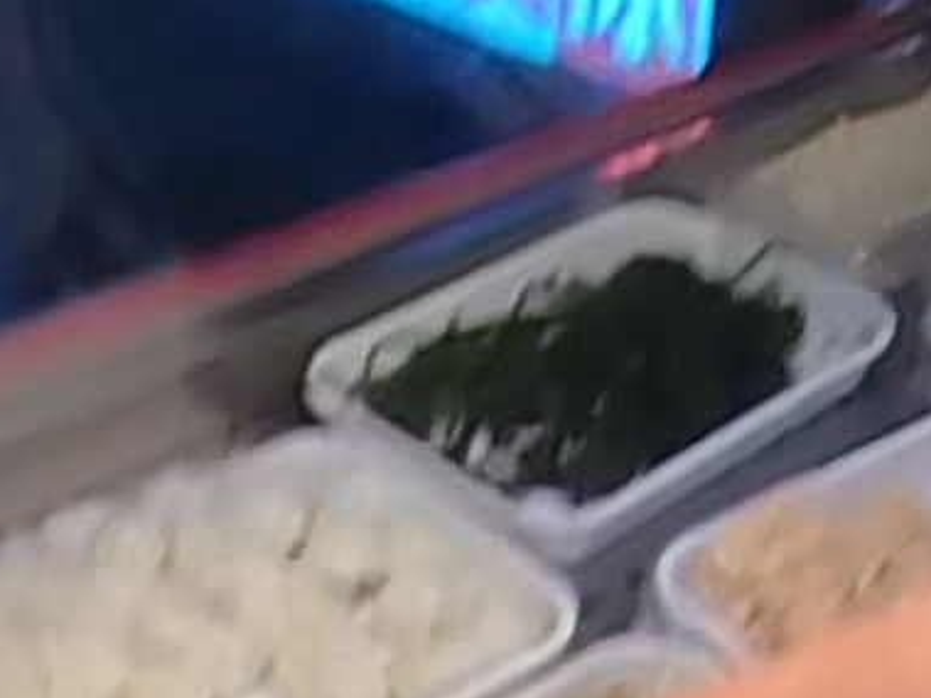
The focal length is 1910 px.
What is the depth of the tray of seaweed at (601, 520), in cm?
102.0
